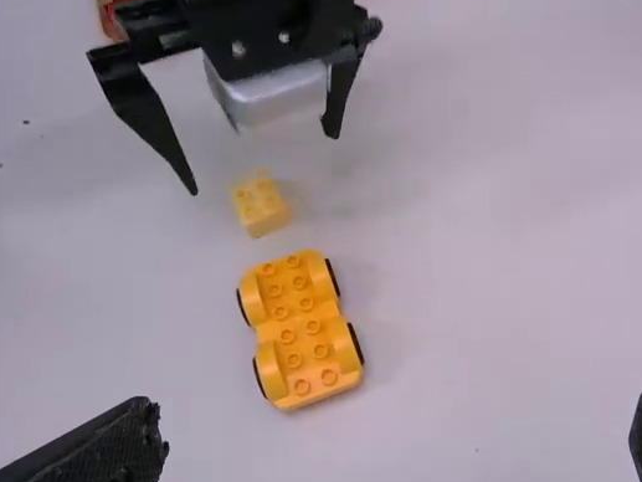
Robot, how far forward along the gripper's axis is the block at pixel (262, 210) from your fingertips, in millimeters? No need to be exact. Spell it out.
two hundred forty-three millimetres
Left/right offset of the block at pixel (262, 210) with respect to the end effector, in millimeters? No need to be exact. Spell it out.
ninety-two millimetres left
